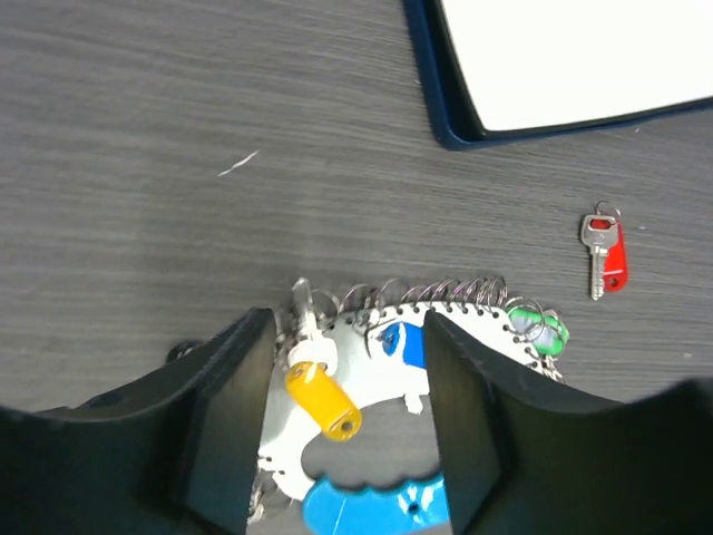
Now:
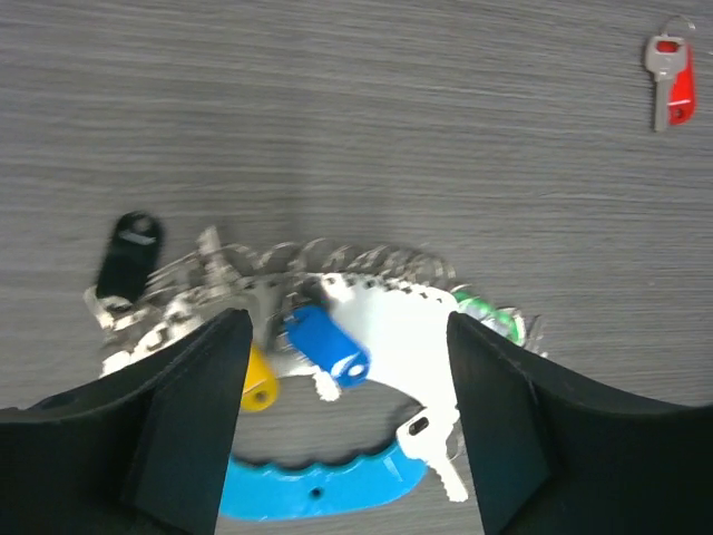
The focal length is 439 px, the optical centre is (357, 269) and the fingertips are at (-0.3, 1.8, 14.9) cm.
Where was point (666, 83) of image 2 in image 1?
[601, 255]
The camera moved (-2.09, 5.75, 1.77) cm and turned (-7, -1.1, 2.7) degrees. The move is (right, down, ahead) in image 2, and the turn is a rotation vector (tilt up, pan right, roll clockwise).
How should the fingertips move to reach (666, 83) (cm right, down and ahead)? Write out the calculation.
Match in image 1: (601, 255)
Lens distortion: small
With the camera's turn undone = (601, 255) rotated by (7, 1.1, -2.7) degrees = (613, 188)
Disparity in y = 188 - 83 = 105 px
Pixels from centre = 188 - 269 = -81 px
Depth = (focal length · move down - pixels from centre · move ahead) / disparity = (439 · 5.75 - (-81) · 1.77) / 105 = (2524.25 - (-143.37)) / 105 = 2667.62 / 105 = 25.4 cm
Right of the camera ≈ 18.2 cm
Down from the camera ≈ -10.9 cm
Offset = (right, down, depth) - fingertips = (18.2, -10.9, 25.4) - (-0.3, 1.8, 14.9) = (18.5, -12.7, 10.5) cm
If I closed now, would that point be between the fingertips? no
